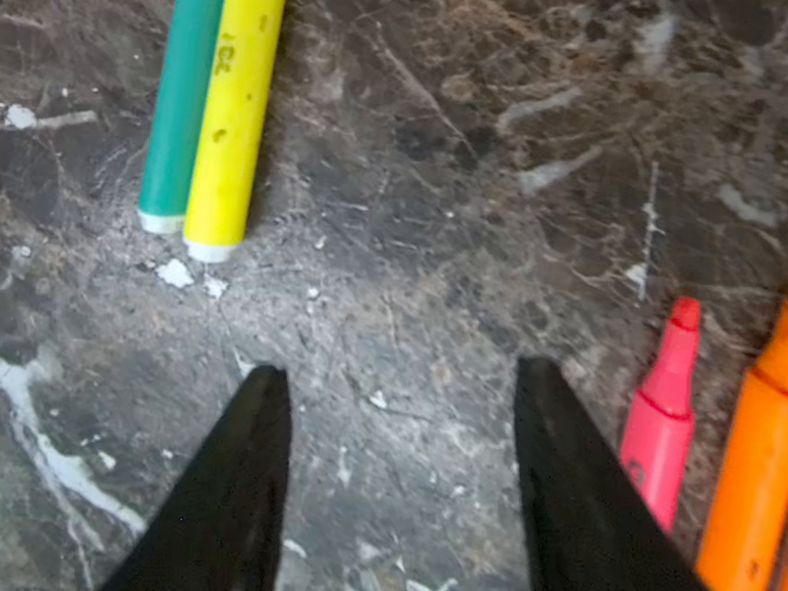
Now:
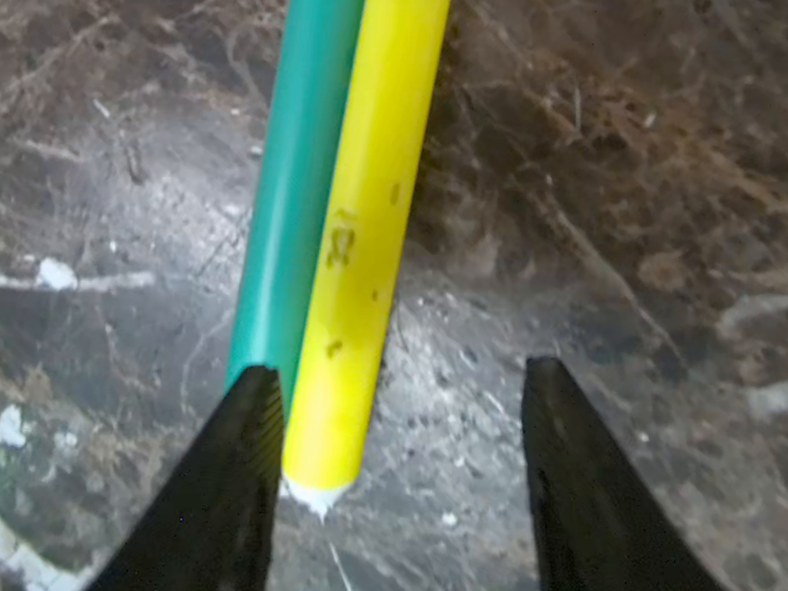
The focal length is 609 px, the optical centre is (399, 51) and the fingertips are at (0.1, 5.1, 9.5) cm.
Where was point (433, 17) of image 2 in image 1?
out of view
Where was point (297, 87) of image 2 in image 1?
out of view
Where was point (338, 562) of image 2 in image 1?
[229, 335]
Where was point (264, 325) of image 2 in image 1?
[170, 131]
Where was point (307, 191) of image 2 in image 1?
[203, 27]
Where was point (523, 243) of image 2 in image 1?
[361, 72]
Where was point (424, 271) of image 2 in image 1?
[292, 97]
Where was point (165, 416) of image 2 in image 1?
[99, 224]
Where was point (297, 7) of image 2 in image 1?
out of view
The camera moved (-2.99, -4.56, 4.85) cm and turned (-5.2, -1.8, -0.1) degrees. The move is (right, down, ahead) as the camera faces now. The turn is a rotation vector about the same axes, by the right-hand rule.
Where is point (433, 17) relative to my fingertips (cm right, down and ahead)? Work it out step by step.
Same point in image 1: out of view, so can't triangulate
Depth by eye ≈ 10.7 cm
Right of the camera = (x - centre x) × depth / focal length = (433 - 399) × 10.7 / 609 = 0.6 cm
Down from the camera = (y - centre y) × depth / focal length = (17 - 51) × 10.7 / 609 = -0.6 cm
Offset = (right, down, depth) - fingertips = (0.6, -0.6, 10.7) - (0.1, 5.1, 9.5) = (0.5, -5.7, 1.2) cm
If I closed now, would that point be between the fingertips? no
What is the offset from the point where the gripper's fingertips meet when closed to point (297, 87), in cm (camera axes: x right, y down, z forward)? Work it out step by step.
Same point in image 1: out of view, so can't triangulate
Depth by eye ≈ 11.1 cm
Right of the camera = (x - centre x) × depth / focal length = (297 - 399) × 11.1 / 609 = -1.9 cm
Down from the camera = (y - centre y) × depth / focal length = (87 - 51) × 11.1 / 609 = 0.7 cm
Offset = (right, down, depth) - fingertips = (-1.9, 0.7, 11.1) - (0.1, 5.1, 9.5) = (-2.0, -4.4, 1.6) cm
If I closed now, would that point be between the fingertips? no
